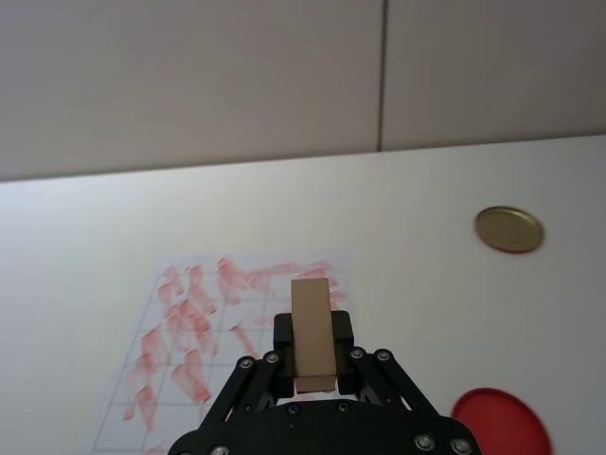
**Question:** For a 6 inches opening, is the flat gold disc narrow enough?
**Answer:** yes

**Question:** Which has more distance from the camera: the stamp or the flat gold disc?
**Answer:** the flat gold disc

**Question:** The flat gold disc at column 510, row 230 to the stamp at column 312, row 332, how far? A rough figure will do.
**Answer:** 12 inches

